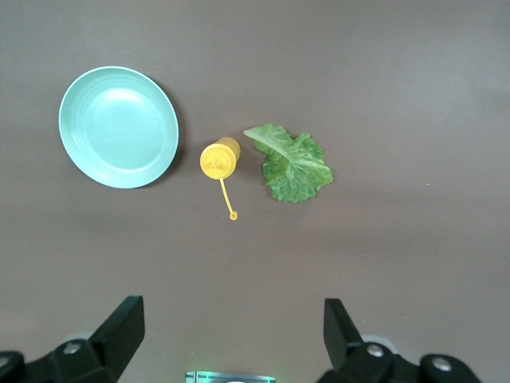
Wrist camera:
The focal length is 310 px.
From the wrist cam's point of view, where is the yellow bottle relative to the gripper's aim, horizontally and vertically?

The horizontal and vertical correction to target the yellow bottle is 0.034 m to the left and 0.079 m up.

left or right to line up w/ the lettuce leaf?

Measured against the claw, the lettuce leaf lies right.

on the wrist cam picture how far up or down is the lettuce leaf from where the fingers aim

In the gripper's frame, the lettuce leaf sits relative to its pointing line, up or down, at 0.052 m up.

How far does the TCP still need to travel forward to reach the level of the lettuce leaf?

Along where the gripper points, the separation between its tips and the lettuce leaf is 0.378 m.

